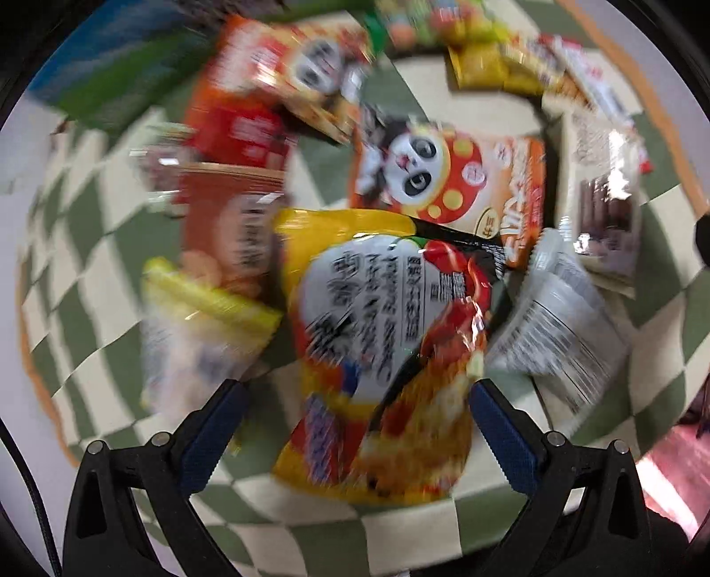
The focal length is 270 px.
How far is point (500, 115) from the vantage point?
0.124 meters

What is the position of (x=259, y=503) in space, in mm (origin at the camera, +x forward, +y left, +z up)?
(168, 83, -167)

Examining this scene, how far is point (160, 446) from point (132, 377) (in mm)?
182

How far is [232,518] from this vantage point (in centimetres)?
17.4

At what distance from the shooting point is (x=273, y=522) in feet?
0.554

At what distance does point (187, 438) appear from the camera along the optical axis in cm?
6.4

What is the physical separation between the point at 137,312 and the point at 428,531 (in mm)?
292

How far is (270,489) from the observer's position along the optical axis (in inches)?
6.52

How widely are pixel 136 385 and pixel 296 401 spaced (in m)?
0.156

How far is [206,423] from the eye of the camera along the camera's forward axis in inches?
2.91

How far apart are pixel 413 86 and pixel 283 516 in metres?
0.332

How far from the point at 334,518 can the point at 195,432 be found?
0.161 meters

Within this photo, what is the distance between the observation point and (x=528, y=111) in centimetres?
12.0

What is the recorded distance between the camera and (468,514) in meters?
0.148

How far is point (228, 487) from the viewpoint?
0.170m

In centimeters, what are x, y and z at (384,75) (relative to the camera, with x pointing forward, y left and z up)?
(13.1, -1.6, 14.7)

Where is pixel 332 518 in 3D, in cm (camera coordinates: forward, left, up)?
(16.2, 2.1, -16.9)
